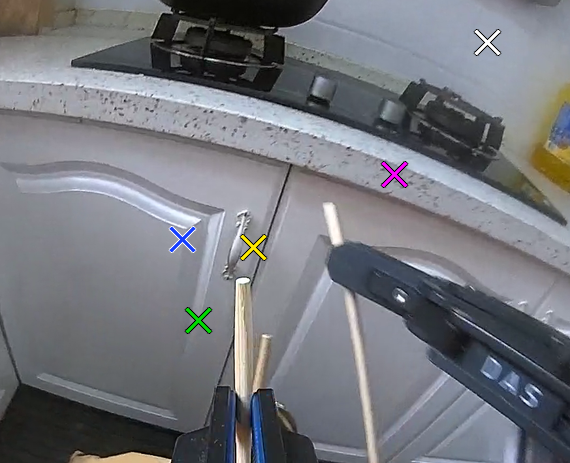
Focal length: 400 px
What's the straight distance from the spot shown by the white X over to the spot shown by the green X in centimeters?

Straight-line distance, the spot shown by the white X to the spot shown by the green X: 94.1 cm.

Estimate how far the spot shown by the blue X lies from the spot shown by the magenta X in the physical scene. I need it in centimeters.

Between the spot shown by the magenta X and the spot shown by the blue X, the distance is 27.8 cm.

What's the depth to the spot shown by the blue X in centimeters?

The depth of the spot shown by the blue X is 51.7 cm.

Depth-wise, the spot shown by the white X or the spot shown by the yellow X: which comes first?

The nearer to the camera, of the spot shown by the white X and the spot shown by the yellow X, is the spot shown by the yellow X.

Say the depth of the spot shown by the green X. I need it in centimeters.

Relative to the camera, the spot shown by the green X sits at a depth of 59.7 cm.

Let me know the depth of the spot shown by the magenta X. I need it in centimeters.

The camera depth at the spot shown by the magenta X is 43.3 cm.

